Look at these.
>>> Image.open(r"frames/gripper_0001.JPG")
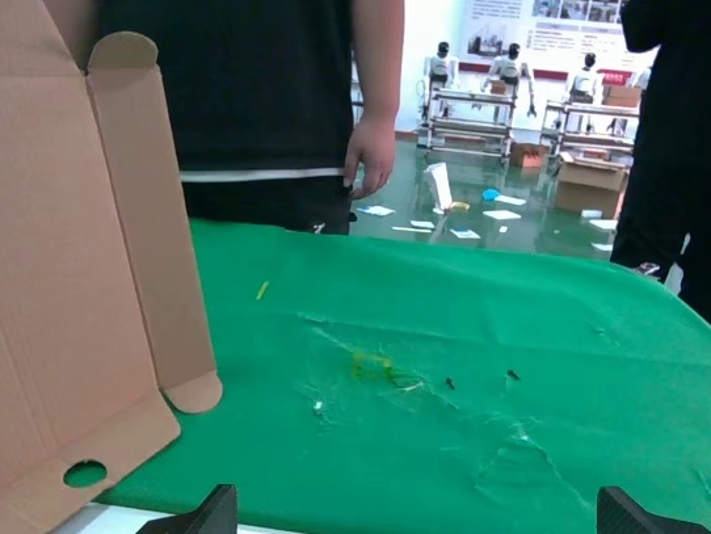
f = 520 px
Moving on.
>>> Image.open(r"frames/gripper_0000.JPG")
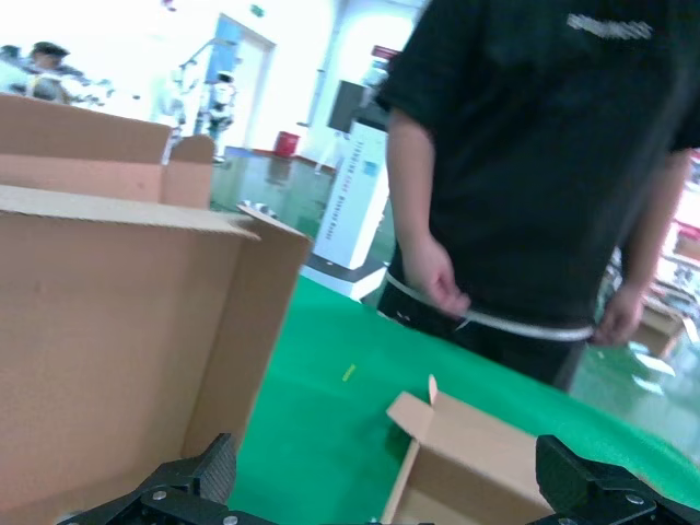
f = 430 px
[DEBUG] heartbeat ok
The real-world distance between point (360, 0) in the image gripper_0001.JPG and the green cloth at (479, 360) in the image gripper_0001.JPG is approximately 553 mm.
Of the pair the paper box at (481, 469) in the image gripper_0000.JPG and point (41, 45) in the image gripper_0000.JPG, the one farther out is point (41, 45) in the image gripper_0000.JPG.
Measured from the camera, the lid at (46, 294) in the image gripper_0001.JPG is 317 mm away.
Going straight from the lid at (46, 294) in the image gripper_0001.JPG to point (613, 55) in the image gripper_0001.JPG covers 6229 mm.
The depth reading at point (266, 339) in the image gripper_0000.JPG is 307 mm.
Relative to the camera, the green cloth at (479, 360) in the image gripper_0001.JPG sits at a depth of 494 mm.
